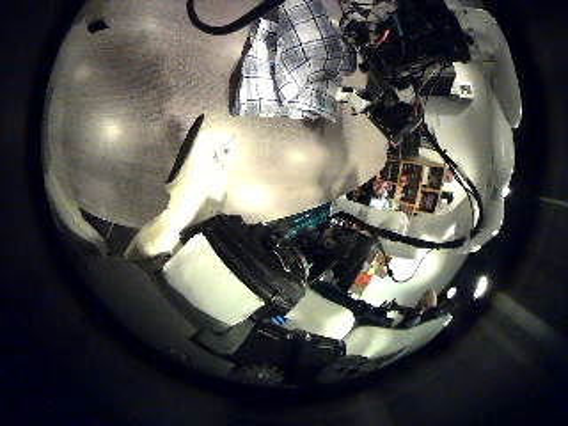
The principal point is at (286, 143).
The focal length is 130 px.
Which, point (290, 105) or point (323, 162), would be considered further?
point (323, 162)

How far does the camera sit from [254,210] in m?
0.223

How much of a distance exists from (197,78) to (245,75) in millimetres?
67

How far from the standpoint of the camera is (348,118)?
410mm

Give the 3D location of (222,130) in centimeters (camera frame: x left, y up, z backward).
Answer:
(9.1, 1.9, -18.1)

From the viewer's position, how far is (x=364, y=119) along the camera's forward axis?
0.504m

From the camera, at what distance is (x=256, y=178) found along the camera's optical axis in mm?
223

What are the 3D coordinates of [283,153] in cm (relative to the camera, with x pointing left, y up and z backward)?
(0.6, -1.9, -25.5)

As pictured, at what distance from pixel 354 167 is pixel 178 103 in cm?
53.3

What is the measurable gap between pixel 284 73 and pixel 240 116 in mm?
103

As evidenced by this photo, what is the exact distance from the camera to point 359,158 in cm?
49.6

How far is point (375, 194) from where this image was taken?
1532 mm

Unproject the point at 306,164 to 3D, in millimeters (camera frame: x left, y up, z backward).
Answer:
(-45, -46, -298)

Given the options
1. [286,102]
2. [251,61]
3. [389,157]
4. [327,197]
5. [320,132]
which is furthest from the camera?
[389,157]

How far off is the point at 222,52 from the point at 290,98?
0.132m

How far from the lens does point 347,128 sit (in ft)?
1.336

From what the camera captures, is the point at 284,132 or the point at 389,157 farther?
the point at 389,157

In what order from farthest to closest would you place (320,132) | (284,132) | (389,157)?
(389,157), (320,132), (284,132)

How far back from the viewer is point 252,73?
17.0cm

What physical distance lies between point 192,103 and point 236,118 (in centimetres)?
6.7

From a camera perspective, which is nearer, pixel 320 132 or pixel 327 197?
pixel 320 132

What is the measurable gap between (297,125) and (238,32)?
0.202m

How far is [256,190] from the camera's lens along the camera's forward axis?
0.224 metres
